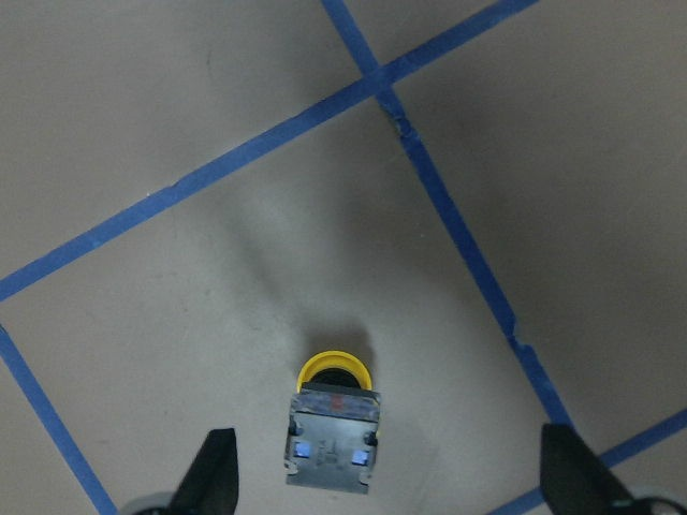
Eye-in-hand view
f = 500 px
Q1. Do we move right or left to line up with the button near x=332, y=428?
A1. Left

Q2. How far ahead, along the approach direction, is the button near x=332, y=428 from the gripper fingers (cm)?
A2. ~2.9 centimeters

